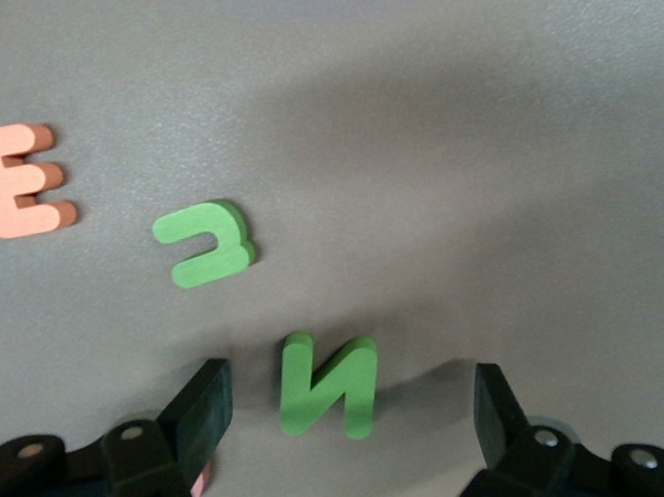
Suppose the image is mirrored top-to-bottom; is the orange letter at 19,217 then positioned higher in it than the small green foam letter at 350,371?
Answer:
no
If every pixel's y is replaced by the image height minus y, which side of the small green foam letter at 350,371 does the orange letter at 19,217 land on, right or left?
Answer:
left
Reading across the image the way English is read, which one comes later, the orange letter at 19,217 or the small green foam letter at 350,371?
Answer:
the small green foam letter
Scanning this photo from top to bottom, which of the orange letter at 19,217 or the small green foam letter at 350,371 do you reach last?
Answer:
the small green foam letter
